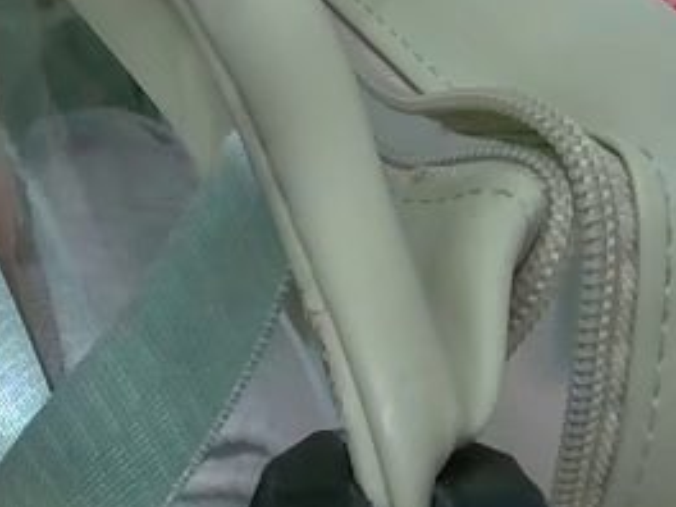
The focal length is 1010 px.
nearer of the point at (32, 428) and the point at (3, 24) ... The point at (32, 428)
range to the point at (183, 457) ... 10.9 cm
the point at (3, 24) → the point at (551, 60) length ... 11.4 cm
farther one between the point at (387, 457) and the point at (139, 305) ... The point at (139, 305)
